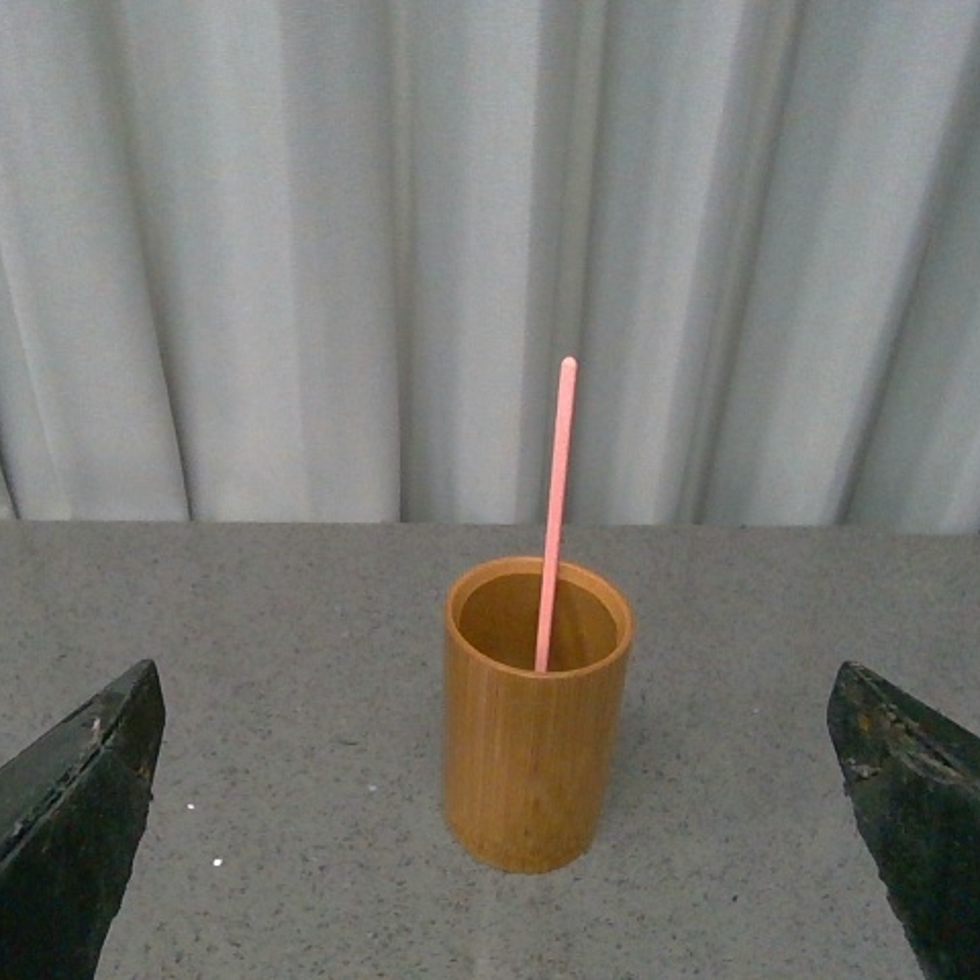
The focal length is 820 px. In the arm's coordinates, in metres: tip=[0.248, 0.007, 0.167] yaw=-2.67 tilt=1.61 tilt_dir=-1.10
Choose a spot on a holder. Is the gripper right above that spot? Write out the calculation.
Holder: at (535, 719)
Spot straight below the gripper: below the picture
Offset right in the picture: about 0.037 m
Offset up in the picture: about 0.175 m
Picture right, in the arm's axes = (cos(yaw), sin(yaw)) = (cos(-2.67), sin(-2.67)) = (-0.891, -0.454)
Picture up, in the arm's axes = (-sin(yaw), cos(yaw)) = (0.454, -0.891)
Move = offset right * picture right + offset up * picture up = 0.037 * (-0.891, -0.454) + 0.175 * (0.454, -0.891) = (0.046, -0.173) m
New position = tip + move = (0.248, 0.007) + (0.046, -0.173) = (0.294, -0.166) m
Distance to move = sqrt(0.046^2 + (-0.173)^2) = 0.179 m
Lined up (within 0.02 m)? 0.179 >= 0.02, so no
